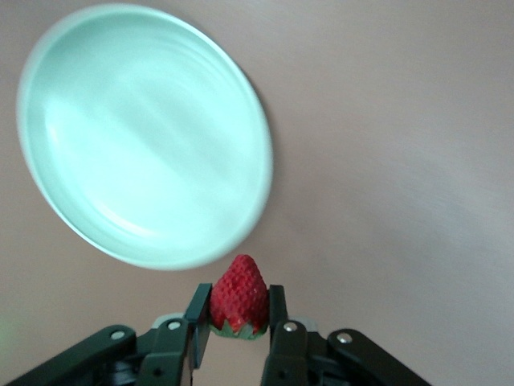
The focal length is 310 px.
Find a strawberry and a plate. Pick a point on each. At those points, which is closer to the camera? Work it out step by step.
Strawberry: at (239, 301), depth ≈ 13.7 cm
Plate: at (145, 140), depth ≈ 25.6 cm
Comparison: 13.7 < 25.6
Closer: strawberry
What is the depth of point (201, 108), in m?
0.239
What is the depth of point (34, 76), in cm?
22.9
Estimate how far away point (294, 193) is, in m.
0.257
